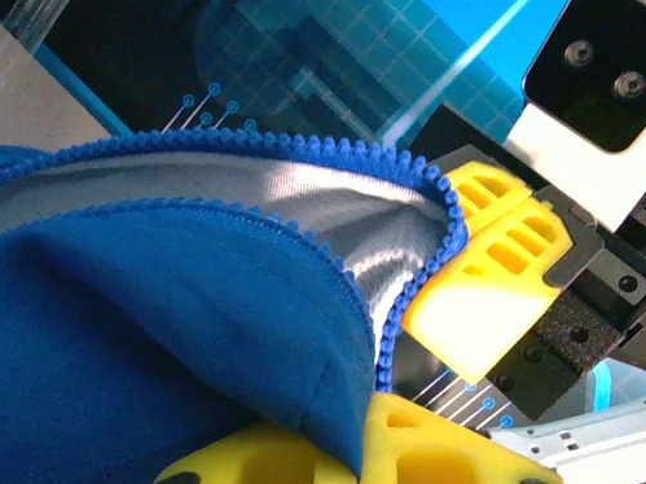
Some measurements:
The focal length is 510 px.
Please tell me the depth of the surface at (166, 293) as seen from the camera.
7.6 cm.

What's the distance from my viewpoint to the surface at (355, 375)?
7.6 cm.

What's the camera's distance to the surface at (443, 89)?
64.5 cm.

